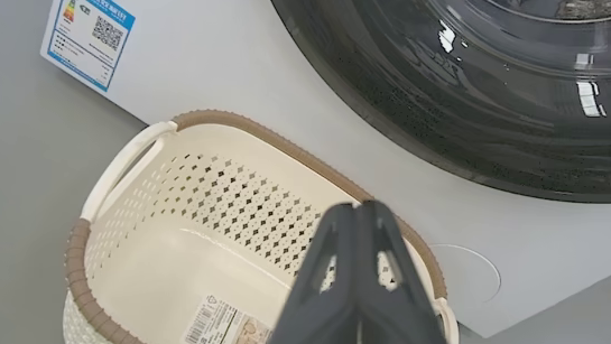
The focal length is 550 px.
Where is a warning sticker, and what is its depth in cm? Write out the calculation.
Location: (92, 21)
Endpoints: (56, 19), (124, 45)
Size in pixels = √((124 - 56)² + (45 - 19)²) = 73 px
True size ≈ 6.8 cm
Depth = focal length × true size / size in pixels = 550 × 6.8 / 73 = 51.2 cm
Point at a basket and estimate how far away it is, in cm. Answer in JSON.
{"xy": [212, 195], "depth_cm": 51.9}
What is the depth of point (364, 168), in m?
0.518
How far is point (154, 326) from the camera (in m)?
0.458
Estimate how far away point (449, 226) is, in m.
0.540
